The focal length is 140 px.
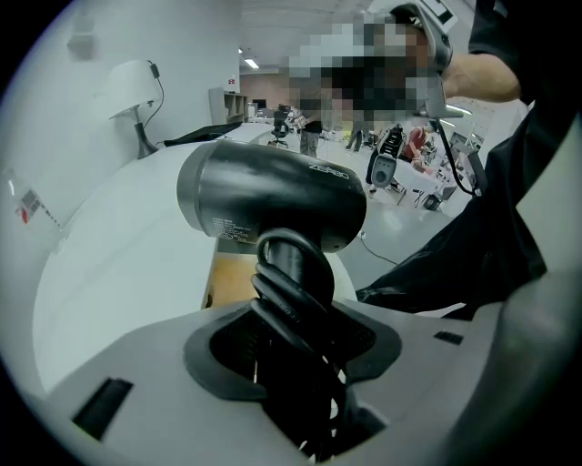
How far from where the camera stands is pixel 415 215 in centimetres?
134.8

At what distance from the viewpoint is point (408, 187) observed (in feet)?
5.25

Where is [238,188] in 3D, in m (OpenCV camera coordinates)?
(-0.037, -0.030, 0.089)

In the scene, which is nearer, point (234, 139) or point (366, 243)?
point (234, 139)

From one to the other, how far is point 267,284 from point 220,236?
0.06m

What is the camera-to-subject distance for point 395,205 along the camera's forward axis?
142.5cm

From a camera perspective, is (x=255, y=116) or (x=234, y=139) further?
(x=255, y=116)

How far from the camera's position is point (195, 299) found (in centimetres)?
9.5

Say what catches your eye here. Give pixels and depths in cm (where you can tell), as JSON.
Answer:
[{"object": "barrel", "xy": [272, 200], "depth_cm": 9.2}, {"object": "black cord", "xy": [289, 296]}]

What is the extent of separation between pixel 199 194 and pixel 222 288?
29.6cm

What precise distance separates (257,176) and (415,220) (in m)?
1.88

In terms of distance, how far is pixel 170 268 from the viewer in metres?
0.11

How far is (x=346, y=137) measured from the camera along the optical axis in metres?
2.69

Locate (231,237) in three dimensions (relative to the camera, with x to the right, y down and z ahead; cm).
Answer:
(-5.0, 0.4, 10.7)

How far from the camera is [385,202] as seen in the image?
1452 millimetres

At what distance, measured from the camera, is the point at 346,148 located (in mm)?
2707

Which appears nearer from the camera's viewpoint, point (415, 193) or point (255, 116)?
point (415, 193)

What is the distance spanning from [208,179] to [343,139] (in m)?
3.64
